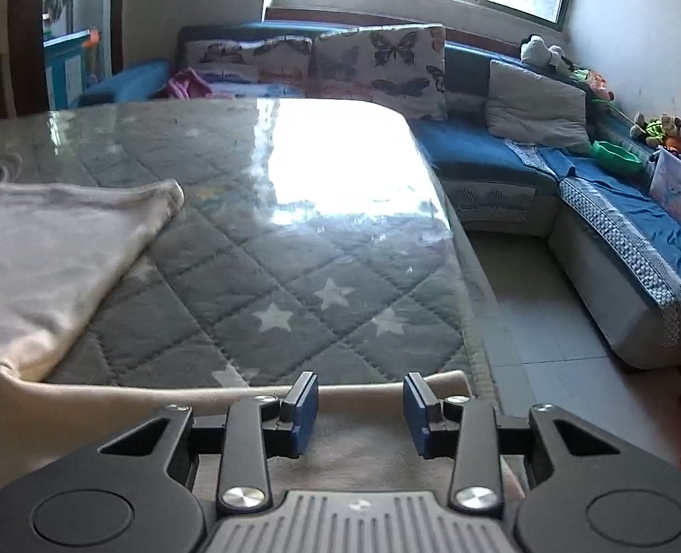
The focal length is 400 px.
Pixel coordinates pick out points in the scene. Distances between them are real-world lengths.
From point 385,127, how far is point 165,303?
1.277 feet

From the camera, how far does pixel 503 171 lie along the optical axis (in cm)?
138.5

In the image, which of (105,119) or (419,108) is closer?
(105,119)

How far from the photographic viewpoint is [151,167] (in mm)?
354

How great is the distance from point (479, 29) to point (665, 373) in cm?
238.4

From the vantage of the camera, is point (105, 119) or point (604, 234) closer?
point (105, 119)

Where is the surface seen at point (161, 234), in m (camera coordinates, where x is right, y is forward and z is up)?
(-0.132, 0.269, 0.031)

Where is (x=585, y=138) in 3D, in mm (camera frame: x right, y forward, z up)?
(1238, 1651, 716)

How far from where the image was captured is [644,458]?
52 mm

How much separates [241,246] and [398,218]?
0.415ft

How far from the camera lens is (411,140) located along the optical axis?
18.62 inches

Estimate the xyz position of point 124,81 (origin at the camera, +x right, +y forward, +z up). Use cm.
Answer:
(-84.6, 123.9, 75.6)

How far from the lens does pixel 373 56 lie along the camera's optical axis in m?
1.626

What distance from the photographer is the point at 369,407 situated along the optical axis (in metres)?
0.176

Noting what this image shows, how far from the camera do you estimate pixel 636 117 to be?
154.3 centimetres

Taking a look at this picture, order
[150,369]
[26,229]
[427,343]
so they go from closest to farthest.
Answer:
[150,369] < [427,343] < [26,229]

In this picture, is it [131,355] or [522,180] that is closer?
[131,355]

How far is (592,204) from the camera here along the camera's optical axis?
1231mm

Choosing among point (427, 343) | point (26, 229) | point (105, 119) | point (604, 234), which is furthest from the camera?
point (604, 234)

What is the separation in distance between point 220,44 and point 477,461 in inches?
77.04

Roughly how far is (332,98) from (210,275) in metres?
1.661

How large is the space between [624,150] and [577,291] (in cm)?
89.5

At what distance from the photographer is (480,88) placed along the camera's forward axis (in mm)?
1789
